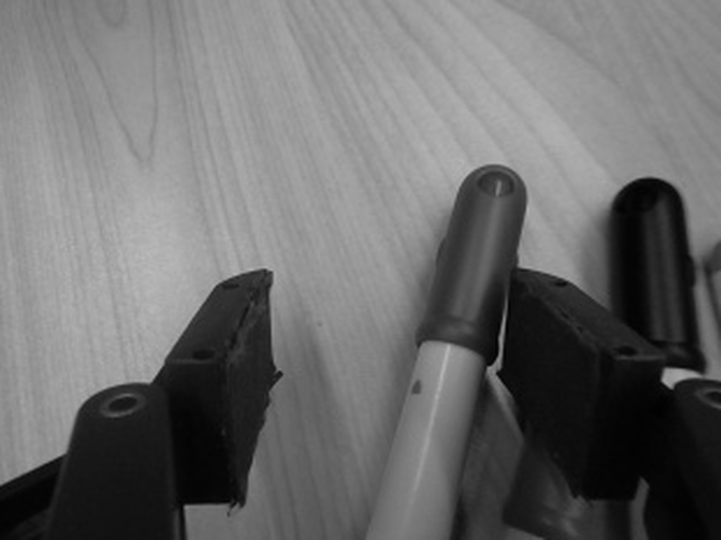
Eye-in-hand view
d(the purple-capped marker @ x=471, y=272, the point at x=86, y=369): 8.4 cm
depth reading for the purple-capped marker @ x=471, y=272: 9.6 cm
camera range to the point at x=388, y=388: 11.2 cm
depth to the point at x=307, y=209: 12.6 cm
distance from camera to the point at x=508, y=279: 9.8 cm
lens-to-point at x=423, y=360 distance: 10.2 cm
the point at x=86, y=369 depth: 10.8 cm
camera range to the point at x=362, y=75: 14.3 cm
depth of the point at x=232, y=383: 6.6 cm
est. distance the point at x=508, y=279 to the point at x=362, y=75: 7.8 cm
